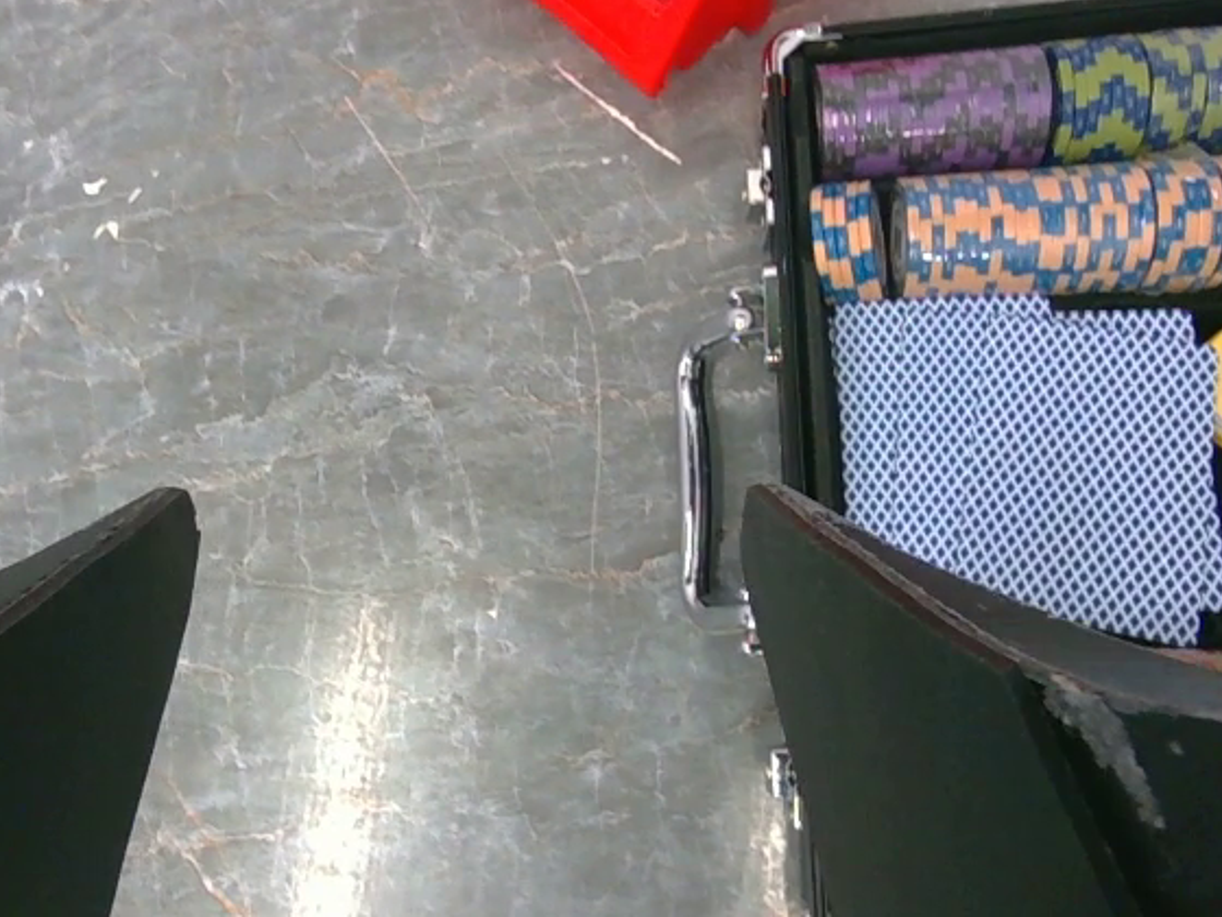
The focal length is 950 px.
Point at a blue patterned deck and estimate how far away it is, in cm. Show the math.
Location: (1028, 461)
Endpoints: (844, 483), (1215, 463)
Apparent size = √((1215 − 844)² + (483 − 463)²) = 372 px
Physical size ≈ 10.2 cm
Depth = focal length × physical size ÷ apparent size = 950 × 10.2 ÷ 372 = 26.0 cm
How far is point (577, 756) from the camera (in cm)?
30.9
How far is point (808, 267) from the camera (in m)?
0.291
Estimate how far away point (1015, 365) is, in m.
0.281
